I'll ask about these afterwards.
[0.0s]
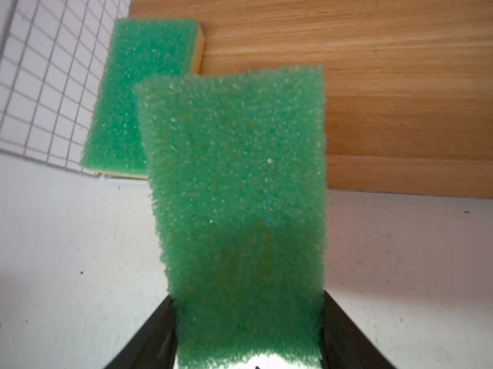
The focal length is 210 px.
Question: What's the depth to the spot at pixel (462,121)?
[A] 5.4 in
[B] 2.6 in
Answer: A

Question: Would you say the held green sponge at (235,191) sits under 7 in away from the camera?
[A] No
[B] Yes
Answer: B

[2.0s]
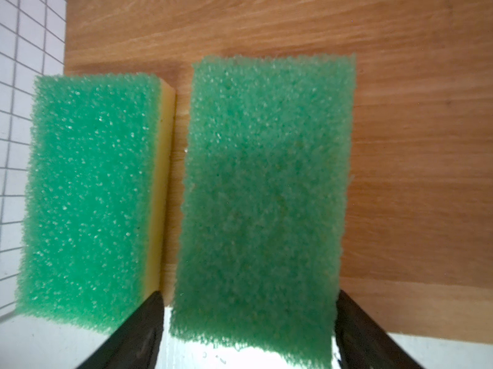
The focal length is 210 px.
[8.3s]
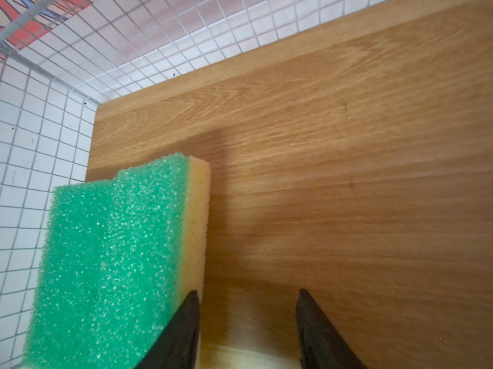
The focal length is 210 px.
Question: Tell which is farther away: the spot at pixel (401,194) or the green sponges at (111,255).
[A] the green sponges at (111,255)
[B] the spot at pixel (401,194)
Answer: A

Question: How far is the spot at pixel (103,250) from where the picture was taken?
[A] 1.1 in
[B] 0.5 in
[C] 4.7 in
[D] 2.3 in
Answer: C

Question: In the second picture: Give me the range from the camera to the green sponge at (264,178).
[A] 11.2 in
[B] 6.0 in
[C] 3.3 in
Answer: C

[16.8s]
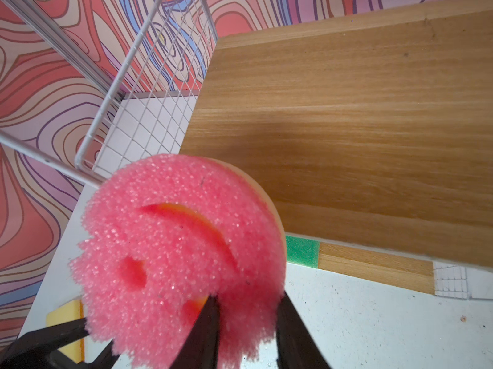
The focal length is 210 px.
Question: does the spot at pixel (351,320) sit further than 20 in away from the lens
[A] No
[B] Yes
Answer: A

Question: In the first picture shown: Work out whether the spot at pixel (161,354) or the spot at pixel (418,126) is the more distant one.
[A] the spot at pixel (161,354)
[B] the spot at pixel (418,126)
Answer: B

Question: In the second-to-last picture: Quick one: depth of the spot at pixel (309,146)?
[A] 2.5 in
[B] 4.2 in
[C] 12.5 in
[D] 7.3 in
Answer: B

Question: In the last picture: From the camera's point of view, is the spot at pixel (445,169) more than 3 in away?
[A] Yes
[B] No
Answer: A

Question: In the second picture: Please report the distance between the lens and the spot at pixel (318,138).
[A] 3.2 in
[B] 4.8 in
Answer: A

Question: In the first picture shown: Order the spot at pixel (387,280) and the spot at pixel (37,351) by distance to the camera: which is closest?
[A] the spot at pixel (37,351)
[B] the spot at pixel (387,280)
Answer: B

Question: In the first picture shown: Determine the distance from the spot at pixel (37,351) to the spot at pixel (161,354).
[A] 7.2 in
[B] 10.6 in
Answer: A

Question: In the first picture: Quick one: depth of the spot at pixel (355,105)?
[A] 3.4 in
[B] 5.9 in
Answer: B

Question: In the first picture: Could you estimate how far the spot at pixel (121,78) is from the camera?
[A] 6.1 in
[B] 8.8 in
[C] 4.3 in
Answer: A

